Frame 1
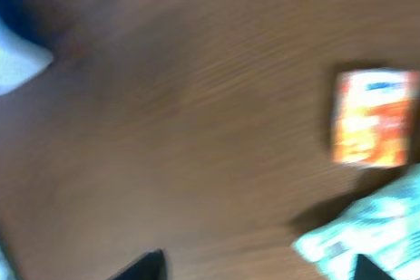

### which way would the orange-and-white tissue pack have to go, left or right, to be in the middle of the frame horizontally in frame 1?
Left

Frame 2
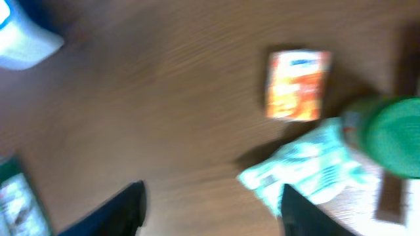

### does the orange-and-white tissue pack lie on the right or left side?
Right

